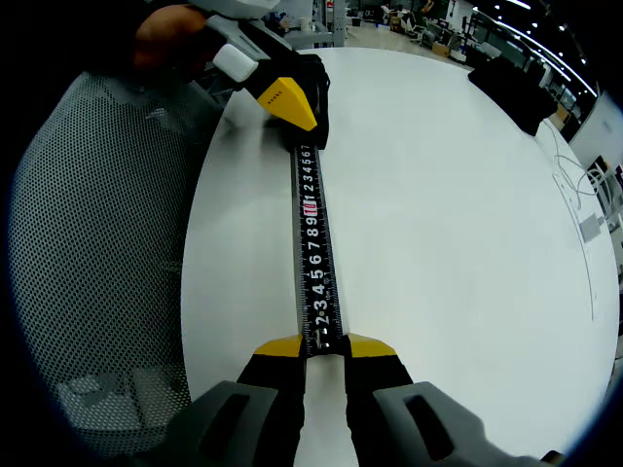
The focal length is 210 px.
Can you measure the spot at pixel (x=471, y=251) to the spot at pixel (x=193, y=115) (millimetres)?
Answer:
351 millimetres
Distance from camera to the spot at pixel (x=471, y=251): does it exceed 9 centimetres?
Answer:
yes
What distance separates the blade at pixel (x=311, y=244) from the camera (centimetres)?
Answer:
13.8 centimetres
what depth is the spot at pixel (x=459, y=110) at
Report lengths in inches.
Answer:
9.0 inches
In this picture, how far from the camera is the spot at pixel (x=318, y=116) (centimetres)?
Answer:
15.1 centimetres
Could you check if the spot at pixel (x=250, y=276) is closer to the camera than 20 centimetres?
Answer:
yes
